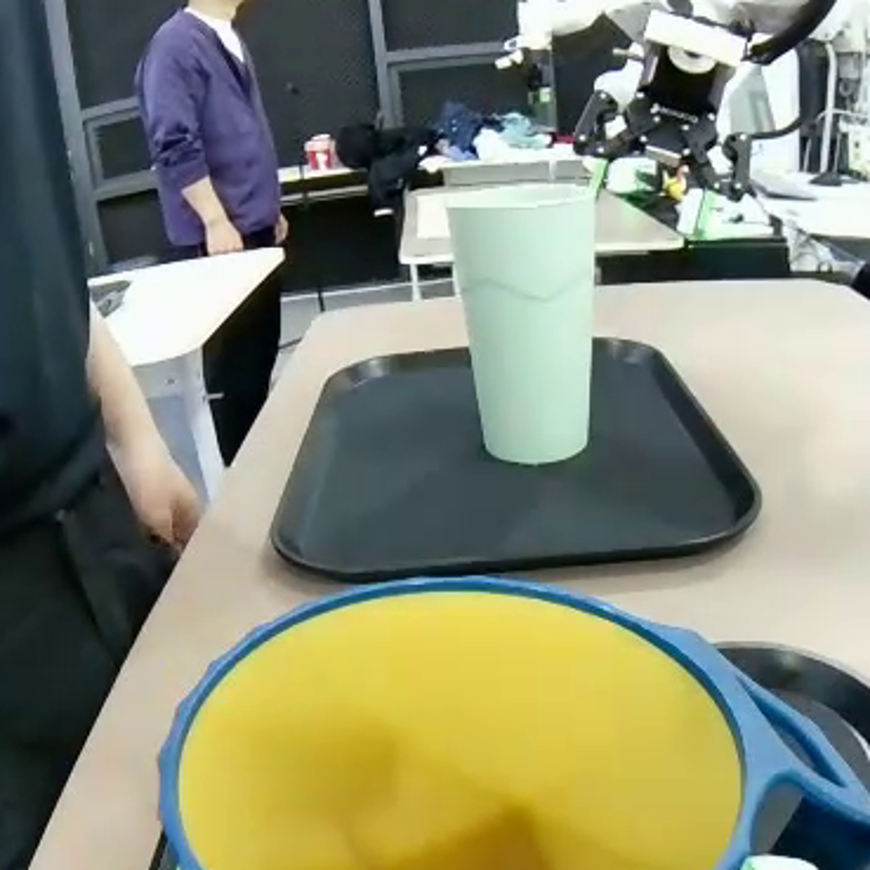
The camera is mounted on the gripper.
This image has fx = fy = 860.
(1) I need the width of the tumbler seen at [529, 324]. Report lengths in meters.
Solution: approximately 0.075 meters
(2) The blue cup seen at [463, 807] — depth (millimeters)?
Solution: approximately 148 millimeters
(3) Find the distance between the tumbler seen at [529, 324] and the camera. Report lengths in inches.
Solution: approximately 18.5 inches
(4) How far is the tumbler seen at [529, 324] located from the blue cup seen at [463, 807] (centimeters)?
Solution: approximately 37.0 centimeters
